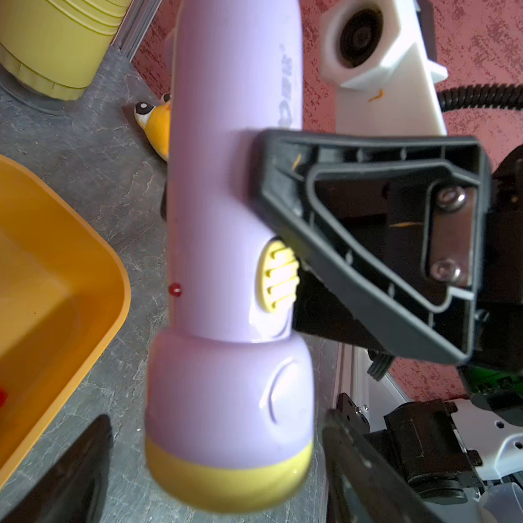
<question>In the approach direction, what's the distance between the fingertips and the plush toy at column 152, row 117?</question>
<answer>Approx. 42.7 cm</answer>
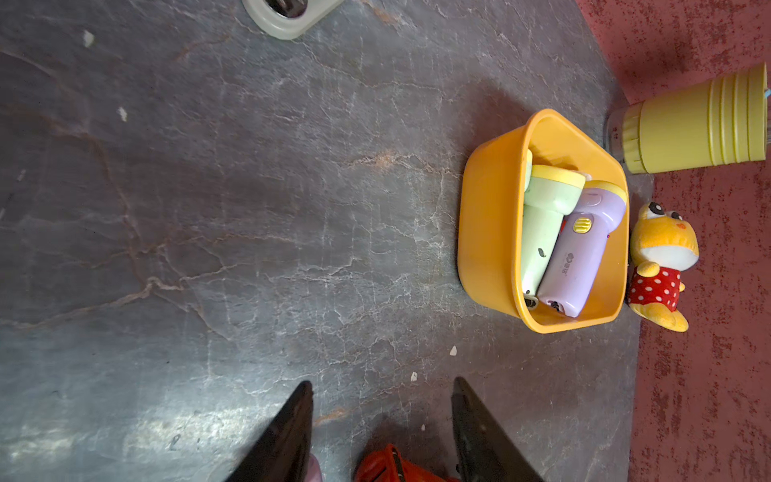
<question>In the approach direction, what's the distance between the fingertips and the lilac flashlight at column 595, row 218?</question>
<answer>Approx. 16.7 cm</answer>
